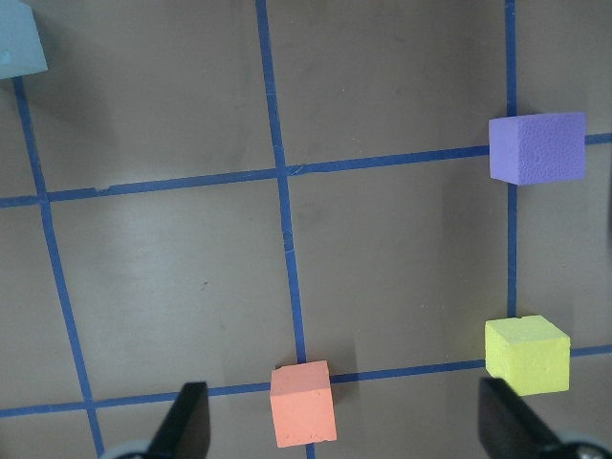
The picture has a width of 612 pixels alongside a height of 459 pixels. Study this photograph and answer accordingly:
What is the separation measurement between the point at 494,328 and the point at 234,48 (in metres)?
0.388

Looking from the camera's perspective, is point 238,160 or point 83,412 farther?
point 83,412

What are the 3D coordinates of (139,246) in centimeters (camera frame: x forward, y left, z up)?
(46.3, 17.6, -1.7)

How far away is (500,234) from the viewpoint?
0.469 metres

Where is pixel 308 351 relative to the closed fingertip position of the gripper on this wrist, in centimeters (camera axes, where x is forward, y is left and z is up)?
(33.2, 1.1, -7.7)

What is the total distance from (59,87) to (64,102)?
15mm

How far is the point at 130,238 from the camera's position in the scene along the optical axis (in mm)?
461

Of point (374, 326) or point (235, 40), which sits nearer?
point (235, 40)

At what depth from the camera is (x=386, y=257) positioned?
472 mm

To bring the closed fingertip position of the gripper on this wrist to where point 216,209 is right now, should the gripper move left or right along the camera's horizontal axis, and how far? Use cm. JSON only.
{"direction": "left", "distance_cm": 10.6}

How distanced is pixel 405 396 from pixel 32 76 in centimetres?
51.2

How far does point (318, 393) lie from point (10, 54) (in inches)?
16.13

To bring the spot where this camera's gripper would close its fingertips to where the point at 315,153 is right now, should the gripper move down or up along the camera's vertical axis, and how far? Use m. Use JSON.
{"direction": "up", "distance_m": 0.134}

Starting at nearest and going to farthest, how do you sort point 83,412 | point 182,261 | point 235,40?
point 235,40 < point 182,261 < point 83,412

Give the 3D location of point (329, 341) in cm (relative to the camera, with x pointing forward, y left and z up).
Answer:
(49.1, -2.4, -12.4)

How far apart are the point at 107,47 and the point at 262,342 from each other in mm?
336

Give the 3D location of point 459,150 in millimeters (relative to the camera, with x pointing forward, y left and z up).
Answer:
(449, -153, 80)

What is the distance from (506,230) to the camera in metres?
0.468

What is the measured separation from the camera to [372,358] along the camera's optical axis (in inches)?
19.52

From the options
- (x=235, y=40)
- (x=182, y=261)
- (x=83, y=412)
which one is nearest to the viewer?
(x=235, y=40)

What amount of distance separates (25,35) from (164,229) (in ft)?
0.697

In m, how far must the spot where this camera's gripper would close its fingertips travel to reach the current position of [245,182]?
0.319

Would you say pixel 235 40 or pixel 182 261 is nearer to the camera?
pixel 235 40

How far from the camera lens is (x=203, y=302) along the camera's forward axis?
0.478m

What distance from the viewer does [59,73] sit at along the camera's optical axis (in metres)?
0.425

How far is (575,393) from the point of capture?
511mm

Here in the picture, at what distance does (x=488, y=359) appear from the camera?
0.490 meters
